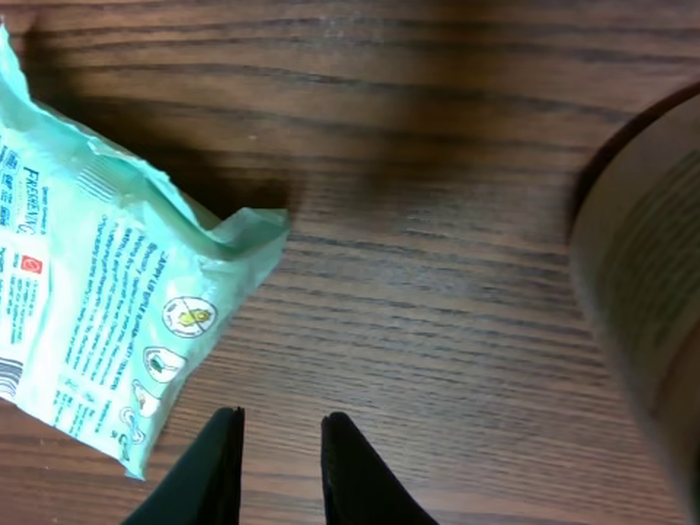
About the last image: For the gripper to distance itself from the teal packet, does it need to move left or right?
Right.
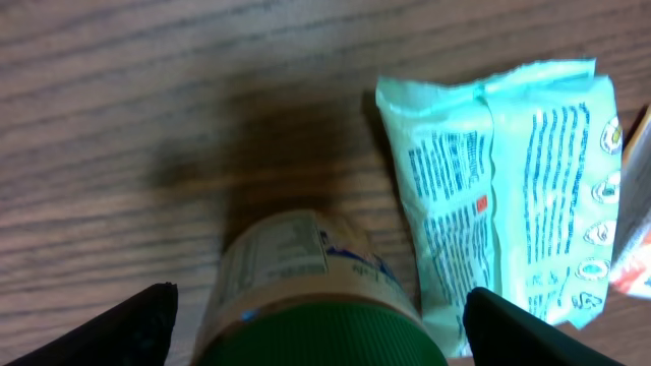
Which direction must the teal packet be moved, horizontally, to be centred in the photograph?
Left.
